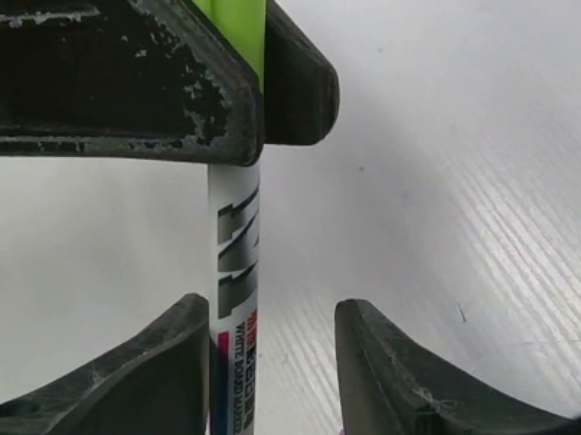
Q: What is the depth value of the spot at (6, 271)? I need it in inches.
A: About 15.6 inches
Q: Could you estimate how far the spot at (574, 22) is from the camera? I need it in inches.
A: About 10.4 inches
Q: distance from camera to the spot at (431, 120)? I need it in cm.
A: About 28.2 centimetres
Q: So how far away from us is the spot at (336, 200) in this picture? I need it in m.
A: About 0.292 metres
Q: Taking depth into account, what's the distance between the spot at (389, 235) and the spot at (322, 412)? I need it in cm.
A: About 8.9 centimetres
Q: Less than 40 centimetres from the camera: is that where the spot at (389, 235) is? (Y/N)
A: Y
